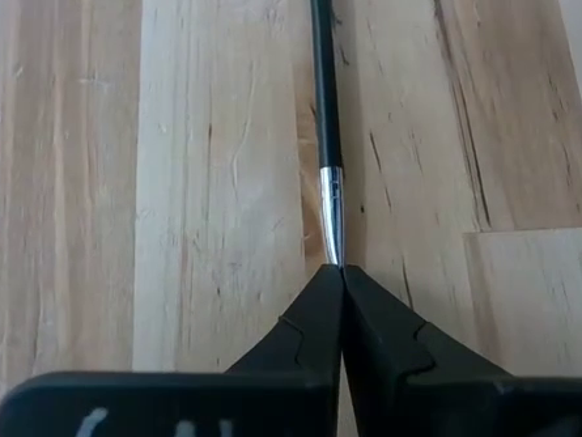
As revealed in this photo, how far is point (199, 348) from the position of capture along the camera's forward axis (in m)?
0.106

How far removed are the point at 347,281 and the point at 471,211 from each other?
0.046m

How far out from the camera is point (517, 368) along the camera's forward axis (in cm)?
10.7

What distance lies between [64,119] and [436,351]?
0.365 feet

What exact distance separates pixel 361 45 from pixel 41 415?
0.121m

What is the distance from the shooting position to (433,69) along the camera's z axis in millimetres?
125

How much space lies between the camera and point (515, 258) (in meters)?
0.113

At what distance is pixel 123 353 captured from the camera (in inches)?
4.16

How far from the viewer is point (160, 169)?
11.6 centimetres

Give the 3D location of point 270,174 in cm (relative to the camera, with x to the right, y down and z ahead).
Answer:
(-0.6, -1.2, 11.6)

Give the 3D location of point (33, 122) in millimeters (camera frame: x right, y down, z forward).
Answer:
(-71, -26, 118)

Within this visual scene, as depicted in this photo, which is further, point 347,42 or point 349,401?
point 347,42

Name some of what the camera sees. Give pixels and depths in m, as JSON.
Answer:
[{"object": "thin brush", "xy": [325, 121], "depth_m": 0.116}]

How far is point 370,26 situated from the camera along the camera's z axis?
5.01 inches

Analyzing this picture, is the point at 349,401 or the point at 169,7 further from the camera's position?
the point at 169,7

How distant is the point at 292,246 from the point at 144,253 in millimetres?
38

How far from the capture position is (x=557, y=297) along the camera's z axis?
0.111m
